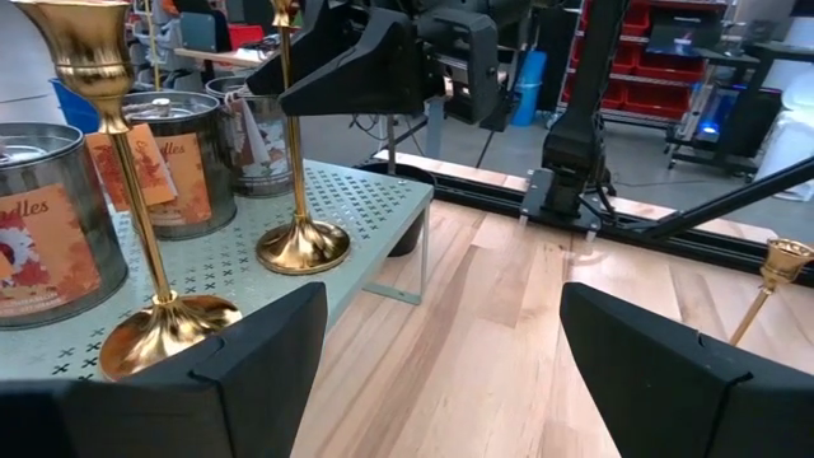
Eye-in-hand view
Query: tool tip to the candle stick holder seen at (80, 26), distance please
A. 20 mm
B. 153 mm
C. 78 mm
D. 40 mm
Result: B
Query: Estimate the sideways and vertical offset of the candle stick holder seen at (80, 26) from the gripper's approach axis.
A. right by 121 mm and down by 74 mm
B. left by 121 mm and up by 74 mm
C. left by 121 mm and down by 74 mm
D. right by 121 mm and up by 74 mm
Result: B
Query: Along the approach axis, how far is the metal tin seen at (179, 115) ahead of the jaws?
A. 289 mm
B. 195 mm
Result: B
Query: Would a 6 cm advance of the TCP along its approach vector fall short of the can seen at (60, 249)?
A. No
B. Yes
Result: B
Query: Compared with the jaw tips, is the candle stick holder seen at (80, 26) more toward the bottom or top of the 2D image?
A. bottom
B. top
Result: B
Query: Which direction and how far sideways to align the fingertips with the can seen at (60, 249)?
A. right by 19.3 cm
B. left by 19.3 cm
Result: B
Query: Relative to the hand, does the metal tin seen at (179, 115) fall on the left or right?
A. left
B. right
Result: A
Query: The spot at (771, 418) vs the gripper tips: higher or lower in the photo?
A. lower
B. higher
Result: A
